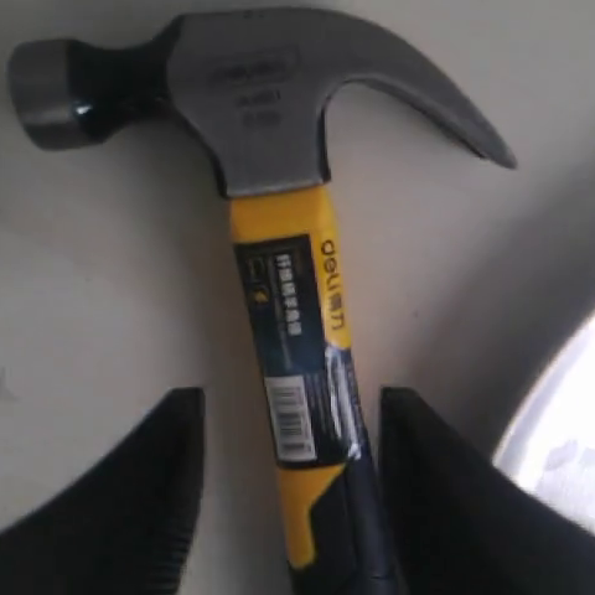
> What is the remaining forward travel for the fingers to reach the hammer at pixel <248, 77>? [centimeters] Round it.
Around 3 centimeters forward.
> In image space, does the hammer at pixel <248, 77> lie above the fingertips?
Yes.
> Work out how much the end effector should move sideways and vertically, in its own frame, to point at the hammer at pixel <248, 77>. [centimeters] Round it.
It's 1 centimeter left and 6 centimeters up.
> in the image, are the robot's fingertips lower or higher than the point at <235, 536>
The robot's fingertips are higher in the image.
